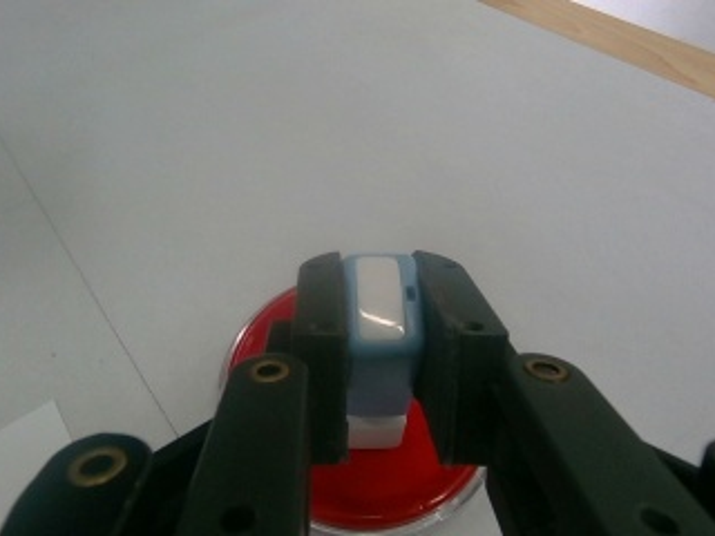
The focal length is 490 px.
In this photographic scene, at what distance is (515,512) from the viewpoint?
6.9 cm

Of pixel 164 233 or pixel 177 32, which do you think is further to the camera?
pixel 177 32

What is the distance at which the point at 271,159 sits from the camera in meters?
0.221

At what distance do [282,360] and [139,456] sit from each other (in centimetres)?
2.3

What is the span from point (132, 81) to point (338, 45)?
11.9 centimetres

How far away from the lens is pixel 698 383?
15.6 centimetres

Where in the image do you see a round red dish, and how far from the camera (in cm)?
(387, 483), 12.2 cm

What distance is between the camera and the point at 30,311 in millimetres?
165

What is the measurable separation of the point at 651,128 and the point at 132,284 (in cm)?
24.7

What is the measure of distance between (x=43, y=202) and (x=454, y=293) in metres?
0.192

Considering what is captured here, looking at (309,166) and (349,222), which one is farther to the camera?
(309,166)

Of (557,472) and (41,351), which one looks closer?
(557,472)

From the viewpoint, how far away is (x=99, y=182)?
20.9 centimetres

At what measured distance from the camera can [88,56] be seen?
275 mm

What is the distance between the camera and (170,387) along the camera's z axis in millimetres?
149

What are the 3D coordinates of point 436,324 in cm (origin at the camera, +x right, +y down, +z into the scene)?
(1.3, 0.9, 7.9)

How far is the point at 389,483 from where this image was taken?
0.400 ft

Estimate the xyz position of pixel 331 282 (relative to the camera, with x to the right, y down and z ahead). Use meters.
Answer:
(-0.005, 0.003, 0.089)
